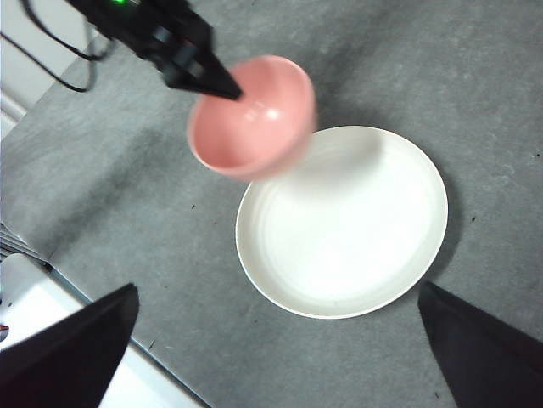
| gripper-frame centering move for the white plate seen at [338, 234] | 5.8 cm right; 9.0 cm down |
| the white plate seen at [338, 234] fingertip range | 25.3 cm |
